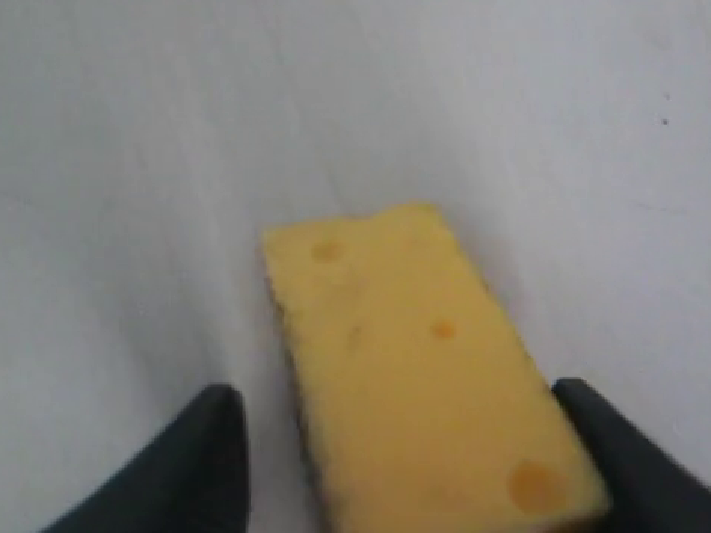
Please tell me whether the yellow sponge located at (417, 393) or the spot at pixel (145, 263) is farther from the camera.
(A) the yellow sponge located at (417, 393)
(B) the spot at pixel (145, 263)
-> B
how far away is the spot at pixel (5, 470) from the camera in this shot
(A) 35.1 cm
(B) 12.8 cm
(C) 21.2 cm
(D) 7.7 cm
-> B
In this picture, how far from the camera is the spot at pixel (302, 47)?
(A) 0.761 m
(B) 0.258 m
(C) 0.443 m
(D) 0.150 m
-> D
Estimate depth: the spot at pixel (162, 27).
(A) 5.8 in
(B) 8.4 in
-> A
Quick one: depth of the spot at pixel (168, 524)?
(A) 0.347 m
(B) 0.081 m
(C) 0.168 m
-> B
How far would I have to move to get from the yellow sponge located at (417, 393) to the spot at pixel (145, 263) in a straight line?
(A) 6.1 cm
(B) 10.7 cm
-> A
